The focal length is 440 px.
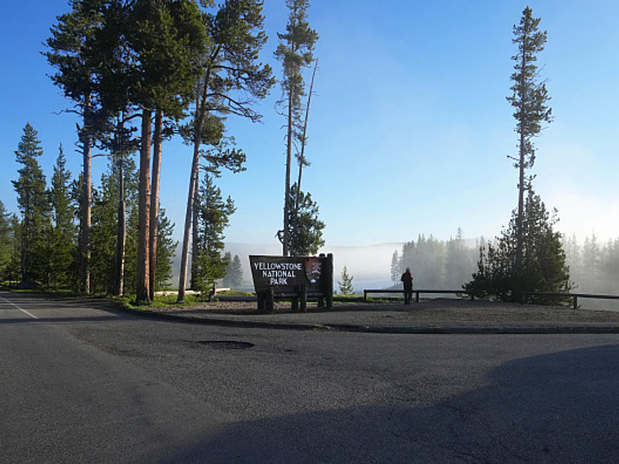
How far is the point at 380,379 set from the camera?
651cm

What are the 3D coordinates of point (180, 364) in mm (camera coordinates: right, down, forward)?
(-2208, 2259, 7583)

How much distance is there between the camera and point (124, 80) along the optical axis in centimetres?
1837

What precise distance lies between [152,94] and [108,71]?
2629 mm

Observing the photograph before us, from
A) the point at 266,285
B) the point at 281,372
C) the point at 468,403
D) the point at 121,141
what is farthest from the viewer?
the point at 121,141

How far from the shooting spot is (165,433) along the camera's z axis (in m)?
4.24

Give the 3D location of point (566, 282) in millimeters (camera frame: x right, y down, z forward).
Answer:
(16462, 3245, 28469)

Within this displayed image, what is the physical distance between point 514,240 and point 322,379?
26373mm

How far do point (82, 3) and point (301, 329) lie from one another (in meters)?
17.4

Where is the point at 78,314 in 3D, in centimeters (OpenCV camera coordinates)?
(-853, 305, 1640)

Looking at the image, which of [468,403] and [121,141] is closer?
[468,403]

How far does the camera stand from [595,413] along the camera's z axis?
4798 mm

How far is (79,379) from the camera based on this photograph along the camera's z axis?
643 cm

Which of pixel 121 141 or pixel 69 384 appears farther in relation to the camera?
pixel 121 141

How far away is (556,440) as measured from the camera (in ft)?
13.3

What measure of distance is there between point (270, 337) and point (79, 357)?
4.12m

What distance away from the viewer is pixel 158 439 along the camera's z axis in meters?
4.09

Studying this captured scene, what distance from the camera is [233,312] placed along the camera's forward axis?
16283mm

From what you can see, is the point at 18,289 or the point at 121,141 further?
the point at 18,289

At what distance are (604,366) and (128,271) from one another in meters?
29.2

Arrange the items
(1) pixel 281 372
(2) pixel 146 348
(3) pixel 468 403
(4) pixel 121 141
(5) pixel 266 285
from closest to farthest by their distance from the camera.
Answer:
(3) pixel 468 403, (1) pixel 281 372, (2) pixel 146 348, (5) pixel 266 285, (4) pixel 121 141

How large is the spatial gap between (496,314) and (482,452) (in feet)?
45.0

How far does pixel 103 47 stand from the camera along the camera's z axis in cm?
1949
